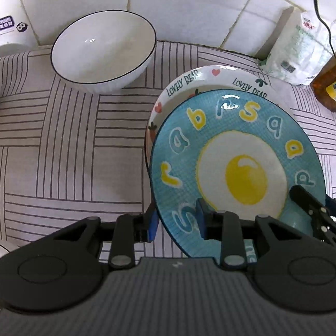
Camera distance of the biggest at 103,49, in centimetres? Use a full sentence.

The z-distance from the camera to the biggest at 103,49 is 21.1 centimeters.

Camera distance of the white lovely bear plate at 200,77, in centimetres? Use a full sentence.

The z-distance from the camera to the white lovely bear plate at 200,77 is 19.8 centimeters.

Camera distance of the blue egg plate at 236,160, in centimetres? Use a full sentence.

The z-distance from the camera to the blue egg plate at 236,160 is 19.6 centimeters.

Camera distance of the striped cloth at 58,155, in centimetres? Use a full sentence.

The z-distance from the camera to the striped cloth at 58,155 is 20.2 centimeters.

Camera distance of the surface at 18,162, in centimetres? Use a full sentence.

The z-distance from the camera to the surface at 18,162 is 19.1 centimeters.

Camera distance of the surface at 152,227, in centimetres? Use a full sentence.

The z-distance from the camera to the surface at 152,227 is 10.3 centimeters.

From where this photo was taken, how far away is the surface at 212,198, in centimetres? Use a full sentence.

Looking through the camera, the surface at 212,198 is about 18.1 centimeters away.

